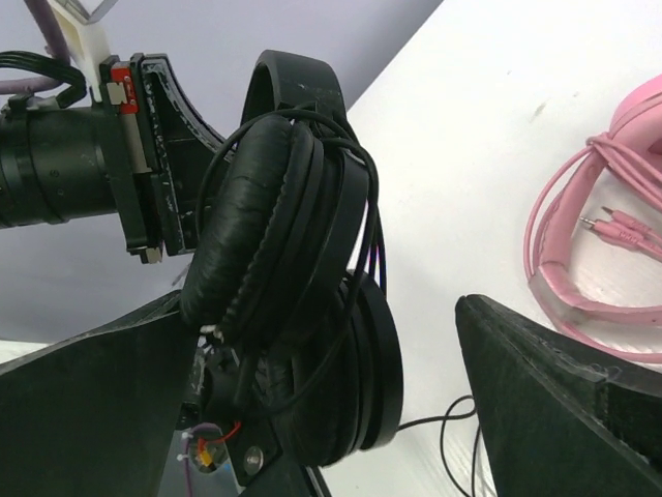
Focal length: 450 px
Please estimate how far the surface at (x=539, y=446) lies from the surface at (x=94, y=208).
0.220m.
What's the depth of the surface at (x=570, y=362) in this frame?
0.086m.
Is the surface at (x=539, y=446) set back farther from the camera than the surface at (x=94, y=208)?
No.
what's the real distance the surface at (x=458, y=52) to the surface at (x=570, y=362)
0.574m.
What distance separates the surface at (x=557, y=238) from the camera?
0.367m.
